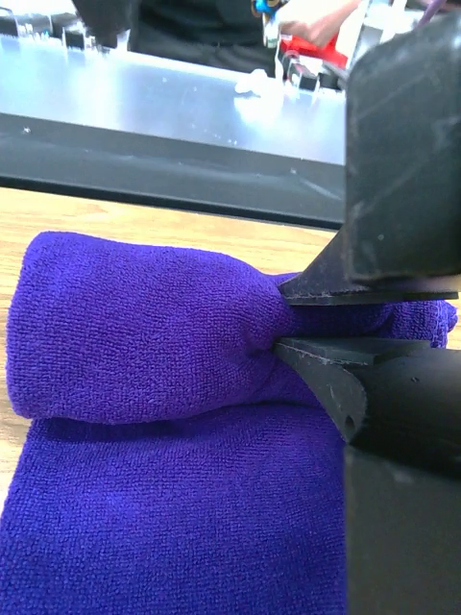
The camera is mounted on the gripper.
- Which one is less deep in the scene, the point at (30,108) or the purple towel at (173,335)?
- the purple towel at (173,335)
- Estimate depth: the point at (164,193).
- 286 millimetres
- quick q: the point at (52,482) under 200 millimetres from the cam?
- yes
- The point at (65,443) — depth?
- 118 millimetres
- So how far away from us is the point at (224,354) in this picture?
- 119 millimetres
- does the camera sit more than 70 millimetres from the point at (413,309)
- yes
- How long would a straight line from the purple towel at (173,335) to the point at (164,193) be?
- 199 millimetres
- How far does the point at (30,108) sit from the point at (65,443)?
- 392 millimetres
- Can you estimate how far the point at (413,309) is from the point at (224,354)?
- 66 millimetres
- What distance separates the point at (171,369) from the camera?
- 114 millimetres
